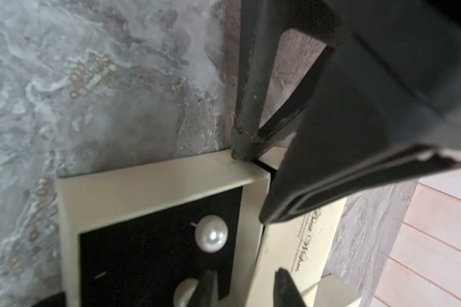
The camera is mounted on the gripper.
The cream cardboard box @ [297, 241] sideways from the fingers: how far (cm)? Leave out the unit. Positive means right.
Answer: 2.6
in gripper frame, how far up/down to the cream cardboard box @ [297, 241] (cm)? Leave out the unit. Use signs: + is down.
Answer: 2.9
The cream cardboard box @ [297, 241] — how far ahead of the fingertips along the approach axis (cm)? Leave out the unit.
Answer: 4.7
